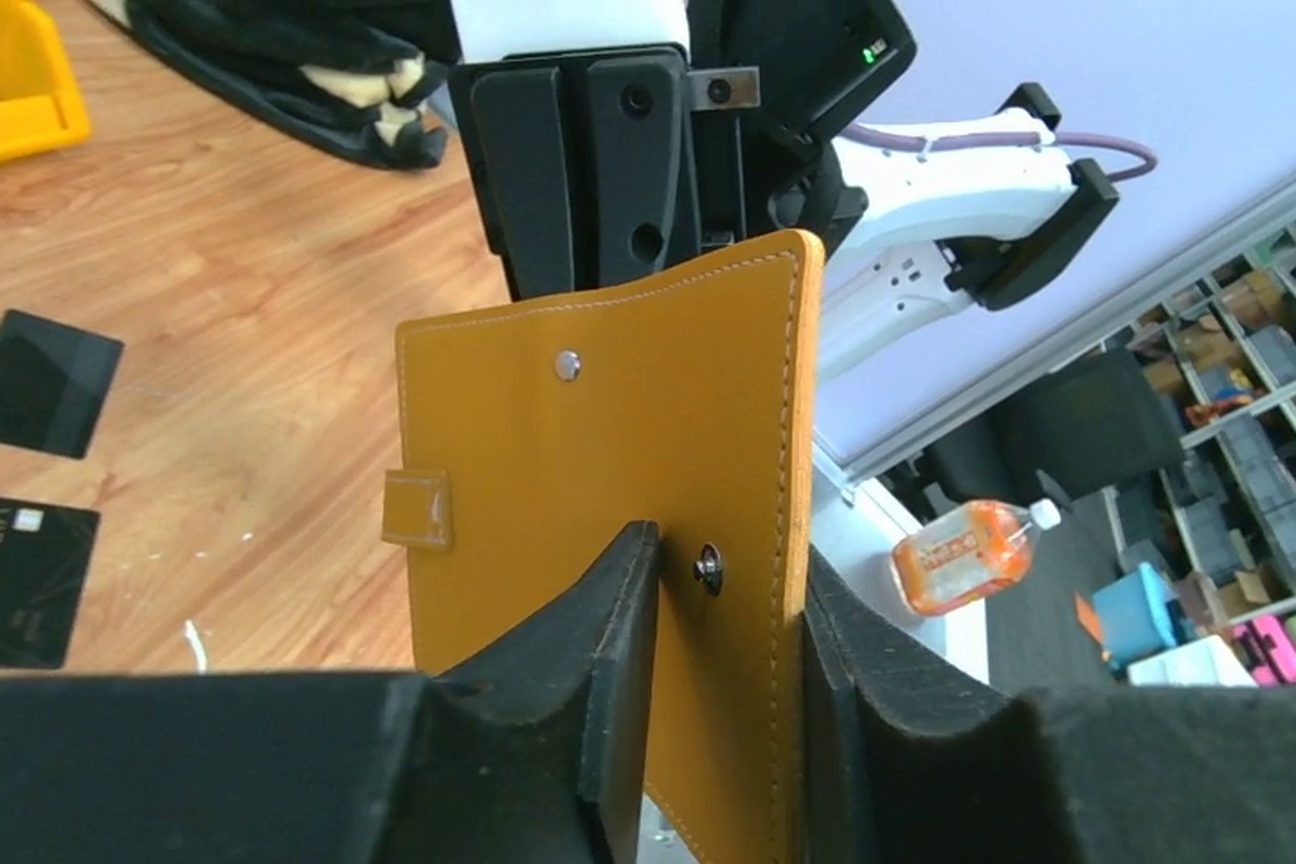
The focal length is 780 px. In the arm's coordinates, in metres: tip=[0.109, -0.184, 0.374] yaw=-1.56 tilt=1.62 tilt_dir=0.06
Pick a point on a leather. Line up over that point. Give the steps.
Leather: pixel (666, 440)
Going straight down, the gripper lands: below the picture
Error right in the picture ≈ -0.021 m
Error up in the picture ≈ 0.006 m
Picture right, in the arm's axes = (cos(yaw), sin(yaw)) = (cos(-1.56), sin(-1.56)) = (0.011, -1.000)
Picture up, in the arm's axes = (-sin(yaw), cos(yaw)) = (1.000, 0.011)
Move = error right × picture right + error up × picture up = -0.021 × (0.011, -1.000) + 0.006 × (1.000, 0.011) = (0.006, 0.021) m
New position = tip + move = (0.109, -0.184) + (0.006, 0.021) = (0.115, -0.163) m
Length of the move = √(0.006² + 0.021²) = 0.022 m
Lined up to begin with (within 0.02 m)? 0.022 ≥ 0.02, so no
